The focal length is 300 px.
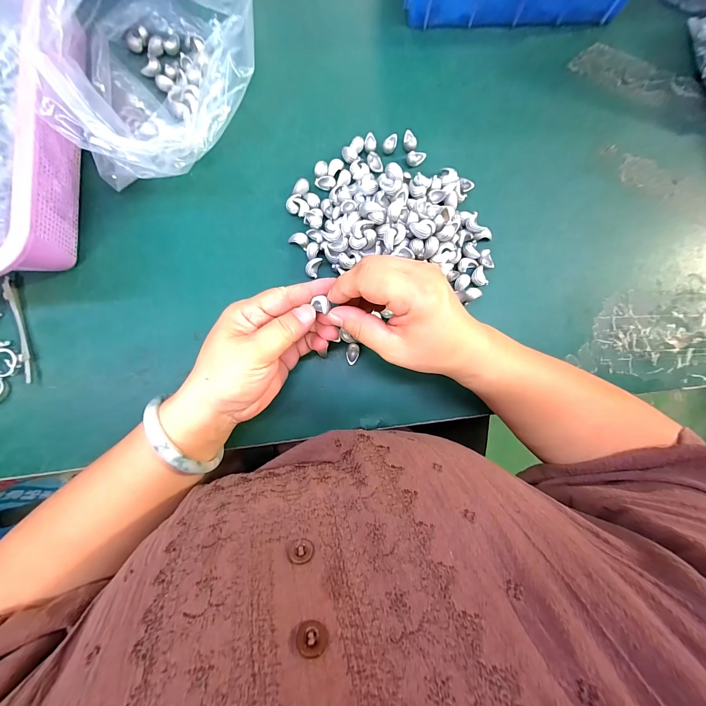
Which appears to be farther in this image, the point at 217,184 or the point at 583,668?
the point at 217,184

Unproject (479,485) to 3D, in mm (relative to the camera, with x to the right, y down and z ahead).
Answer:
(76, 80, 182)

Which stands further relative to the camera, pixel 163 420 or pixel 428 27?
pixel 428 27

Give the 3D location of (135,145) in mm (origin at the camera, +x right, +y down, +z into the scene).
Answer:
(-171, -163, 239)

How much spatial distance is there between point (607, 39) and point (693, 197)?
18.9 centimetres

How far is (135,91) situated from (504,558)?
47.6cm

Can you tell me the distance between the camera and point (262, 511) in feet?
0.579

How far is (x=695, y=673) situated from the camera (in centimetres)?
11.0

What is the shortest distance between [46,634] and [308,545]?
0.480ft

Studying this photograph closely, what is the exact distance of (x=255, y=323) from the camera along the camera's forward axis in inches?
8.45

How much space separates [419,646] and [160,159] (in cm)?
35.6

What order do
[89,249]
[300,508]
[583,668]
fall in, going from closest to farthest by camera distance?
[583,668], [300,508], [89,249]

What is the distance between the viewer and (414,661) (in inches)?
4.88

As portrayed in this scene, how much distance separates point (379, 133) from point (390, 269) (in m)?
0.206

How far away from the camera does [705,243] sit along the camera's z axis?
1.004ft

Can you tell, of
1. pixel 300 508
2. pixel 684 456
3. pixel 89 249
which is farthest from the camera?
pixel 89 249

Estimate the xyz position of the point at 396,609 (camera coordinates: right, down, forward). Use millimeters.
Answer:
(20, 117, 138)

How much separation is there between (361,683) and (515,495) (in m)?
0.122

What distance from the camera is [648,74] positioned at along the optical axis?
1.035 feet

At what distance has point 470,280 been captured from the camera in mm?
297

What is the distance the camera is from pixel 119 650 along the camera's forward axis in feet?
0.423

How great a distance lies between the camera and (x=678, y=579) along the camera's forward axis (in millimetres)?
139

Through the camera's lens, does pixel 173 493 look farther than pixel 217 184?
No
